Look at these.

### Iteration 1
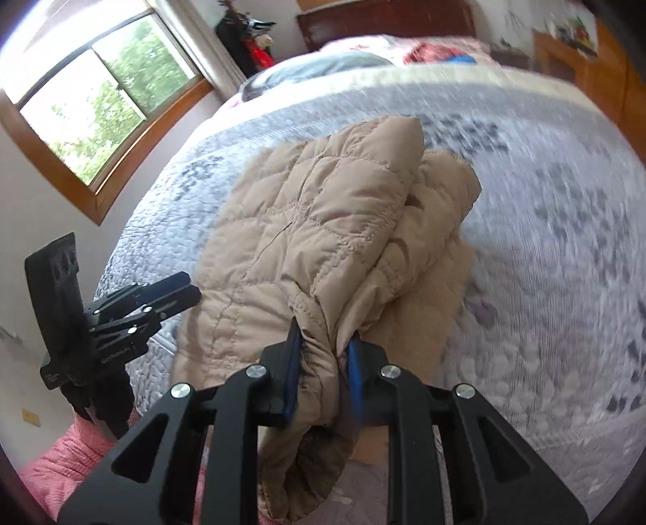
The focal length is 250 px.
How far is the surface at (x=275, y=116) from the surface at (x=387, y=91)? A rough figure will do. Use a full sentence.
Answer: The straight-line distance between the surface at (x=275, y=116) and the surface at (x=387, y=91) is 296 mm.
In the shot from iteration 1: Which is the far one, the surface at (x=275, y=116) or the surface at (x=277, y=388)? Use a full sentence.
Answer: Out of the surface at (x=275, y=116) and the surface at (x=277, y=388), the one further from the camera is the surface at (x=275, y=116).
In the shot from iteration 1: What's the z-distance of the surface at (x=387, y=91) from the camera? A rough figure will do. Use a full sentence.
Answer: The surface at (x=387, y=91) sits 448 mm from the camera.

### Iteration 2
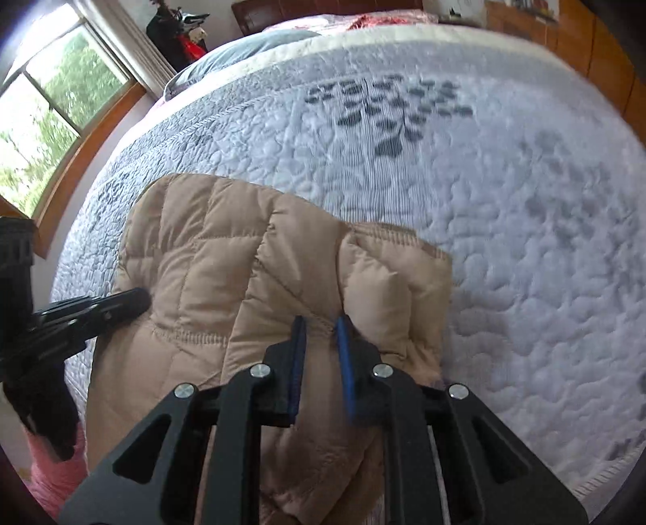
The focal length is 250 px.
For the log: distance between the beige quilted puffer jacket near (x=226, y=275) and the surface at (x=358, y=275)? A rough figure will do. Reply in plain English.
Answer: Straight-line distance, the beige quilted puffer jacket near (x=226, y=275) to the surface at (x=358, y=275): 78 mm.
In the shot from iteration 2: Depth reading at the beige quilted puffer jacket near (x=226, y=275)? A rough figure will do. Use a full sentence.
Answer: Relative to the camera, the beige quilted puffer jacket near (x=226, y=275) sits at a depth of 142 mm.
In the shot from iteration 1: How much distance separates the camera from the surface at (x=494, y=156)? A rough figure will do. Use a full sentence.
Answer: The estimated depth of the surface at (x=494, y=156) from the camera is 270 mm.

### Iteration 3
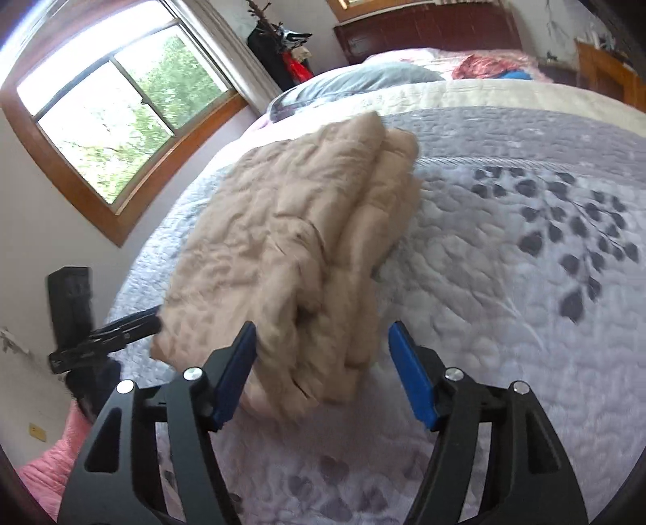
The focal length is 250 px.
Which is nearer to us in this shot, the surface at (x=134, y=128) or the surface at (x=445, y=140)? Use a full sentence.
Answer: Comparing the surface at (x=134, y=128) and the surface at (x=445, y=140), the smaller distance from the camera belongs to the surface at (x=445, y=140).
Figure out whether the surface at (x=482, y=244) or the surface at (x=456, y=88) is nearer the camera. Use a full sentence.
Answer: In the comparison between the surface at (x=456, y=88) and the surface at (x=482, y=244), the closer to the camera is the surface at (x=482, y=244).
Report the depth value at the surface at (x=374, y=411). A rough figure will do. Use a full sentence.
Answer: The picture puts the surface at (x=374, y=411) at a depth of 122 mm.
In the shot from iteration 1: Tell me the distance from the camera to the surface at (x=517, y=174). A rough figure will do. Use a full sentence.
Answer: The camera is separated from the surface at (x=517, y=174) by 244 mm.
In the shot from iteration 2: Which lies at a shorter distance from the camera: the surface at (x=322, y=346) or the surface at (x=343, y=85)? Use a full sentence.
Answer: Of the surface at (x=322, y=346) and the surface at (x=343, y=85), the lower depth value goes to the surface at (x=322, y=346).
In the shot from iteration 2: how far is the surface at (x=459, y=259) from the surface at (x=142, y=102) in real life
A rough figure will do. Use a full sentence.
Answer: A straight line from the surface at (x=142, y=102) to the surface at (x=459, y=259) would be 2191 mm long.
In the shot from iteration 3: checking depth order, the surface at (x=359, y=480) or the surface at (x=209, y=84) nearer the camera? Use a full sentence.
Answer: Between the surface at (x=359, y=480) and the surface at (x=209, y=84), the lens is nearest to the surface at (x=359, y=480).
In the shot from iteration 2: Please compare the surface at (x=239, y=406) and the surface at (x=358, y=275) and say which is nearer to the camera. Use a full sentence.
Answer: Out of the surface at (x=239, y=406) and the surface at (x=358, y=275), closest to the camera is the surface at (x=239, y=406).
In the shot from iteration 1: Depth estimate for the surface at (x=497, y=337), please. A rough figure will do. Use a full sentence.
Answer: The z-distance from the camera to the surface at (x=497, y=337) is 182 mm.
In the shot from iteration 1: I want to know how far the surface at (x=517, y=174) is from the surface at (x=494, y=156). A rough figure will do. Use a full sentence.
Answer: Going straight from the surface at (x=517, y=174) to the surface at (x=494, y=156) covers 45 mm.
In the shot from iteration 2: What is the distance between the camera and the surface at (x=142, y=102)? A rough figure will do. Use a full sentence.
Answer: The camera sees the surface at (x=142, y=102) at a depth of 1181 mm.
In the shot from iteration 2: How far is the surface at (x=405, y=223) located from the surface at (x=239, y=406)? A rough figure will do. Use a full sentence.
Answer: The real-world distance between the surface at (x=405, y=223) and the surface at (x=239, y=406) is approximately 151 mm.
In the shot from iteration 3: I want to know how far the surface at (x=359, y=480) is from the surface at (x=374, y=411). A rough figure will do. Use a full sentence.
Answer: The distance separating the surface at (x=359, y=480) and the surface at (x=374, y=411) is roughly 45 mm.
